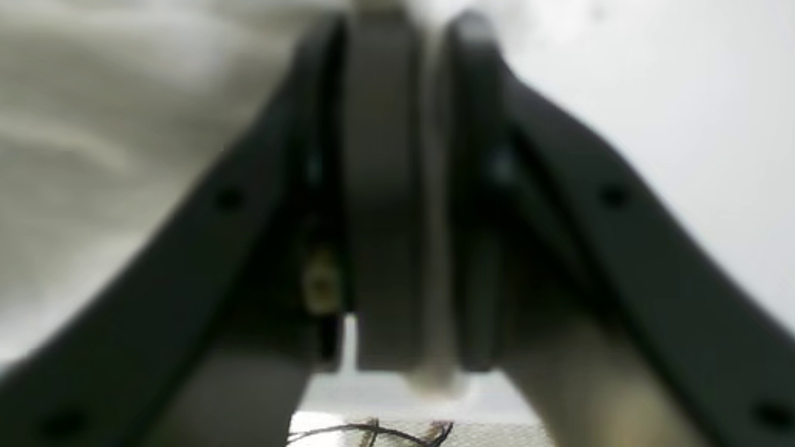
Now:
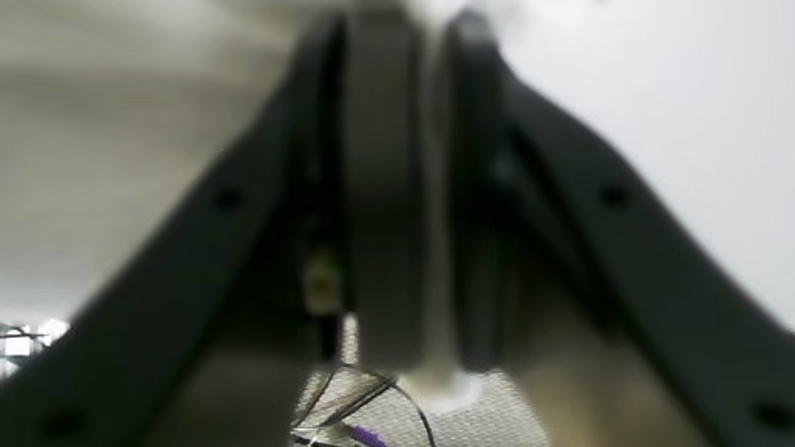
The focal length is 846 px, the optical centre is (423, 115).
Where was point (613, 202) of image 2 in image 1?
on the gripper
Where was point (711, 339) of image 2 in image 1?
on the gripper
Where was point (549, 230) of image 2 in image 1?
on the gripper
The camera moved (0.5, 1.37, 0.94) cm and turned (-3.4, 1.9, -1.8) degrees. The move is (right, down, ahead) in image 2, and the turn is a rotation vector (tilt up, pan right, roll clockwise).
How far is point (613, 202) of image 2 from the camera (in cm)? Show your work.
In image 1: it moves with the camera, so can't triangulate
Depth by eye ≈ 8.5 cm
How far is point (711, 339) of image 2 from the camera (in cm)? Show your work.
In image 1: it moves with the camera, so can't triangulate
Depth by eye ≈ 6.5 cm
